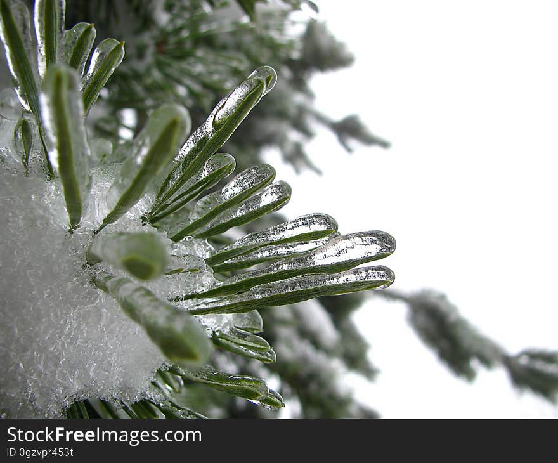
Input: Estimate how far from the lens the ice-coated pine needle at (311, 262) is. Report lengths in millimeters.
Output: 137 mm.
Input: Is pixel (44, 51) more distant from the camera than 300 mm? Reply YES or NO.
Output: NO.
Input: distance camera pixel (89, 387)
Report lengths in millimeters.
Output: 141 mm.
